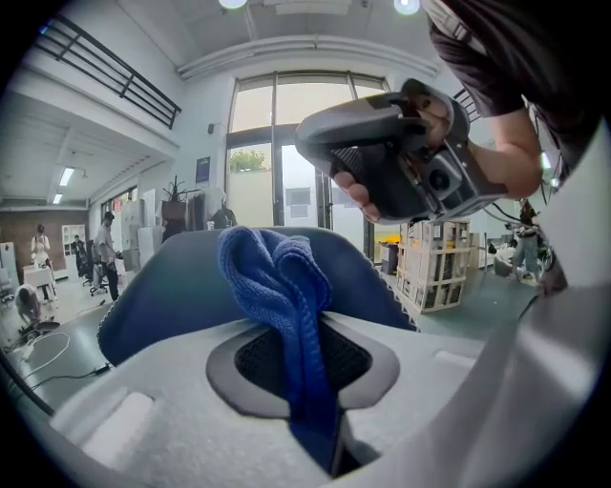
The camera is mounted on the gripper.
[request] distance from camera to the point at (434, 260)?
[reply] 1.00 metres
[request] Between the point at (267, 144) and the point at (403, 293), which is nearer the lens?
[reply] The point at (403, 293)
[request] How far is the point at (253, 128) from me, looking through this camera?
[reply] 2.21 metres
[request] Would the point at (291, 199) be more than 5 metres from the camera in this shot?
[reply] No
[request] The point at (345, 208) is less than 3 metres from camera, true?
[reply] Yes
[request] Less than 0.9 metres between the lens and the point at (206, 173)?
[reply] No
